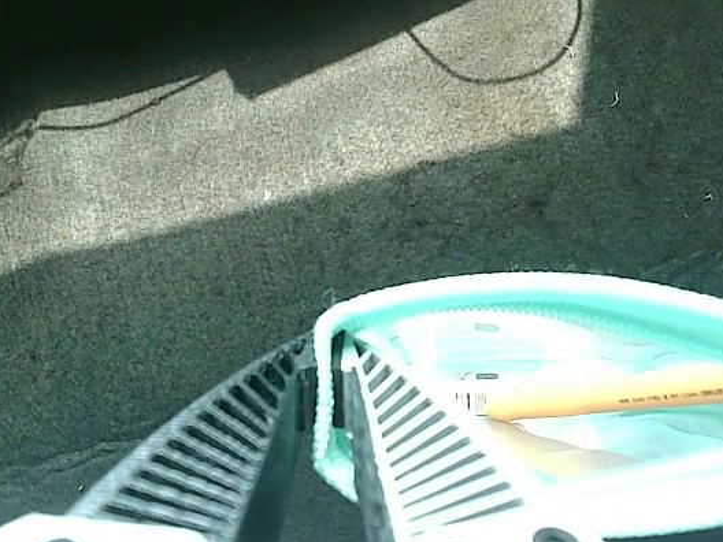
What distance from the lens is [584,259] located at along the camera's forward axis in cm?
27.0

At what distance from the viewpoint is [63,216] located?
274 millimetres

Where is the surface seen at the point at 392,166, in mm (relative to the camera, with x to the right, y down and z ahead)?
(13, -45, 268)

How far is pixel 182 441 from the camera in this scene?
97 mm

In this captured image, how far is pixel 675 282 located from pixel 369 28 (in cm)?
17.2

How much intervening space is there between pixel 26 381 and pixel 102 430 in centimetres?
3.9

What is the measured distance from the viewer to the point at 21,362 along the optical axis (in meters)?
0.28

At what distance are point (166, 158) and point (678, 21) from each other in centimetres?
22.5

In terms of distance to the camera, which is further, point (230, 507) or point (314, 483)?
point (314, 483)

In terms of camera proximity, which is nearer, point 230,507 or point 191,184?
point 230,507

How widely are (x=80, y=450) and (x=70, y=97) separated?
0.509ft

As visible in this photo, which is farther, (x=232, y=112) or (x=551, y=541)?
(x=232, y=112)

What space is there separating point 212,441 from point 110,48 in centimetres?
22.9

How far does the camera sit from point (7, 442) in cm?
28.1

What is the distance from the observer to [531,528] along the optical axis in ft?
0.26

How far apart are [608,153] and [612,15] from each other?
0.189ft

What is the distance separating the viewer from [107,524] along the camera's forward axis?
7.6 cm

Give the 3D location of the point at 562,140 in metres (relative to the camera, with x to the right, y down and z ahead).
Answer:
(0.086, -0.056, 0.265)

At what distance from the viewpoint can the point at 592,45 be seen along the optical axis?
261mm

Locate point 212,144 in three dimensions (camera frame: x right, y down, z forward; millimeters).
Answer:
(-65, -55, 270)

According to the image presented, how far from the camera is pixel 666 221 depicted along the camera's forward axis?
26.7 centimetres
